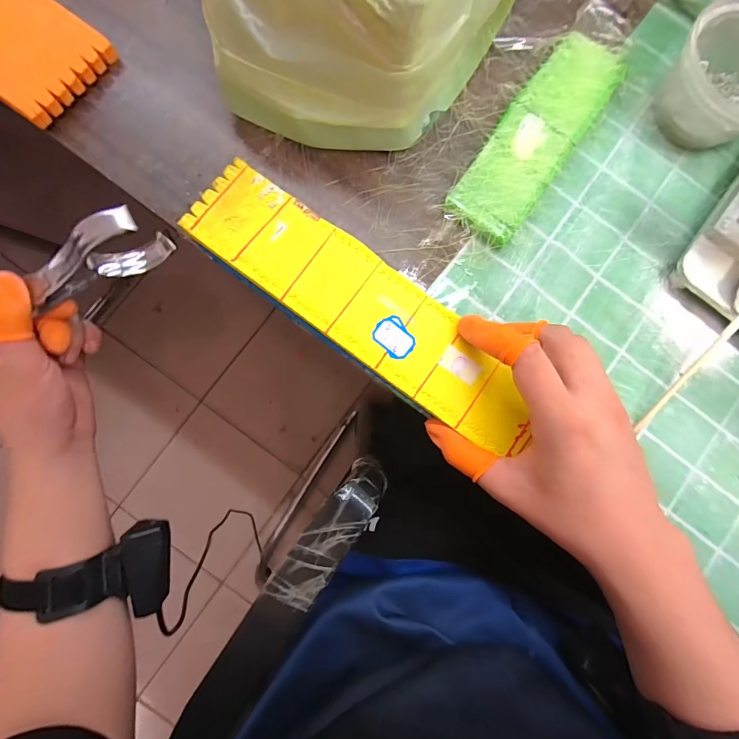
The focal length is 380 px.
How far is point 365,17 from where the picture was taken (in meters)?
0.197

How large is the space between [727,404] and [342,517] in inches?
12.28

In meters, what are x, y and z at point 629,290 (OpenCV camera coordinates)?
(0.203, -0.062, 0.297)

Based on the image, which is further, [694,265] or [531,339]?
[694,265]

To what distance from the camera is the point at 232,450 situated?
3.054 feet

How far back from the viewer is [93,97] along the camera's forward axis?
0.287 m

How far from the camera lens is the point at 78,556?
11.81 inches

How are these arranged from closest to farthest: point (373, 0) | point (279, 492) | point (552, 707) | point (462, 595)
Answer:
point (373, 0) → point (552, 707) → point (462, 595) → point (279, 492)

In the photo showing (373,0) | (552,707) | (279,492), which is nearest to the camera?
(373,0)

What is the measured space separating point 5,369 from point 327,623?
0.304 metres

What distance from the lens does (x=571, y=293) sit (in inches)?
11.57

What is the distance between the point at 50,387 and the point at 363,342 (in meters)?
0.234

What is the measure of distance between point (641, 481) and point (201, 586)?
3.063 ft

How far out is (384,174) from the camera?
29.2cm

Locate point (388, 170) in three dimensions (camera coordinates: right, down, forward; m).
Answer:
(0.015, -0.153, 0.293)

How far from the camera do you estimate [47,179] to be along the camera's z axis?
0.715 m

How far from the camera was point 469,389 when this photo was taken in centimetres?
25.8

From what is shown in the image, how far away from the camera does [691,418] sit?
0.290 meters

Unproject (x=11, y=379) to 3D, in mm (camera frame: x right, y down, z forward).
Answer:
(-250, 7, 265)

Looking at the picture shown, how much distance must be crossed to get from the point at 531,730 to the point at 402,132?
0.411 m

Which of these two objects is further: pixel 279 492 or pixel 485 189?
pixel 279 492

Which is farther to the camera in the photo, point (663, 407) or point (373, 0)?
point (663, 407)

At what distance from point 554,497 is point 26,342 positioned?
36.1 centimetres
